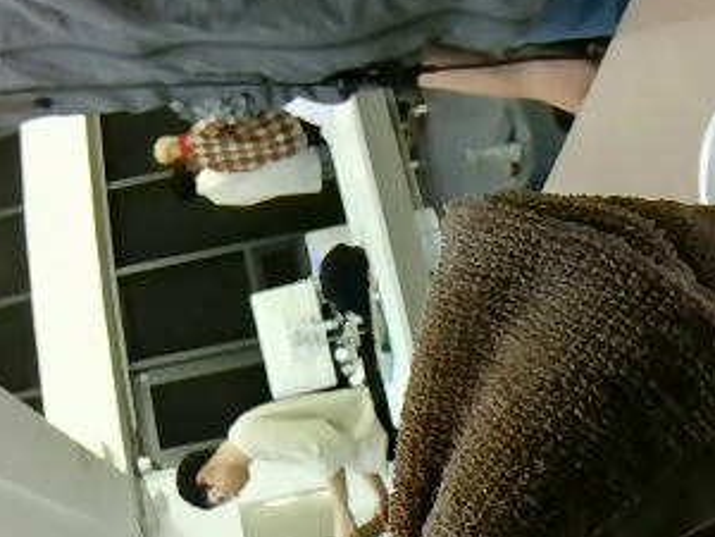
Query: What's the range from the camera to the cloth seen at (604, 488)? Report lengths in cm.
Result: about 11.5cm
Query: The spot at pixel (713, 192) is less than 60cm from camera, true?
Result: yes
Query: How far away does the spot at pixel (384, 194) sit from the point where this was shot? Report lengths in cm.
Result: about 202.8cm
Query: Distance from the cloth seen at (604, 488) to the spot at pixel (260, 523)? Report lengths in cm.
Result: about 574.5cm
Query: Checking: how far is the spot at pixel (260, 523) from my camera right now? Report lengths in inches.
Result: about 219.6in
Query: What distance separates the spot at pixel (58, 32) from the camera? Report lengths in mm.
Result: about 565mm
